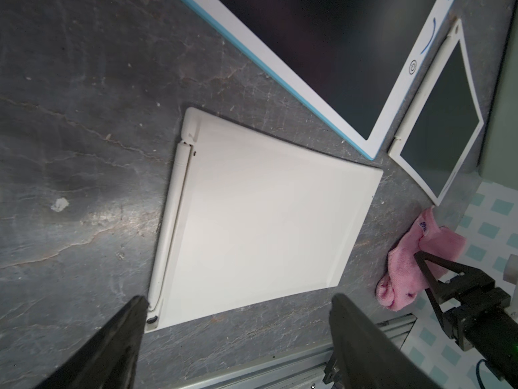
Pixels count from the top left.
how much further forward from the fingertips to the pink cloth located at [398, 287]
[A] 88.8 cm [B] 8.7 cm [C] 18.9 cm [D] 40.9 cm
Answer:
C
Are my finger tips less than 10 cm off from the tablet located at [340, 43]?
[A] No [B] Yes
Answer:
A
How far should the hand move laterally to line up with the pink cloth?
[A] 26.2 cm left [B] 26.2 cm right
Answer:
B
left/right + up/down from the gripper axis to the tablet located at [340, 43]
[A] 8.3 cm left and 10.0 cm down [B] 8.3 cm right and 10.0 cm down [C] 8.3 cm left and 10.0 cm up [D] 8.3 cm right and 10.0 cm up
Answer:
D
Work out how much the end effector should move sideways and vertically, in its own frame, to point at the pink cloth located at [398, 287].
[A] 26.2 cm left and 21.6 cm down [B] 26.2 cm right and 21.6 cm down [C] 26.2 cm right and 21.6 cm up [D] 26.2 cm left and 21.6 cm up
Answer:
B
